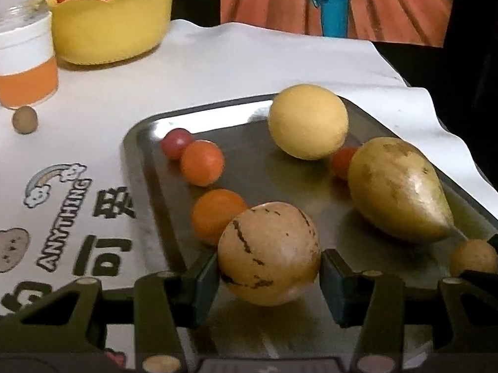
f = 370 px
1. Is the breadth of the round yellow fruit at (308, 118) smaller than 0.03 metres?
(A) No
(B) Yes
A
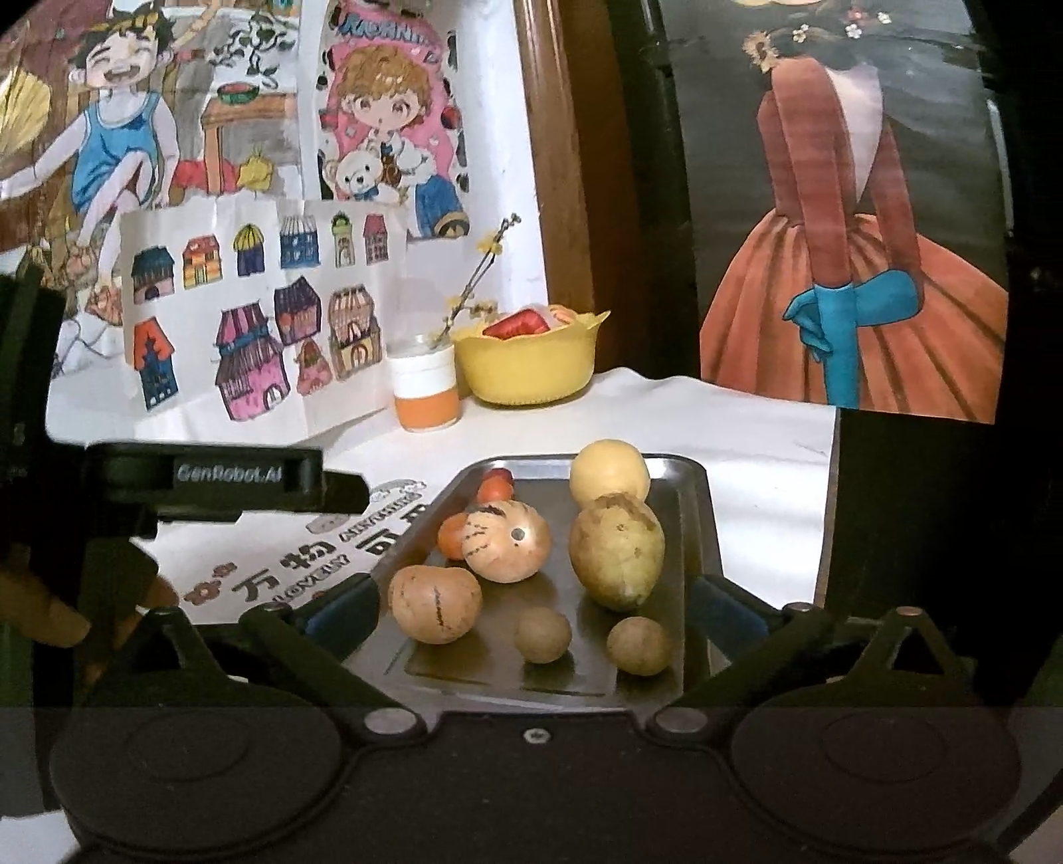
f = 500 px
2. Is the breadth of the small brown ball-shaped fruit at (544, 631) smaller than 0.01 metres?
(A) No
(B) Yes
A
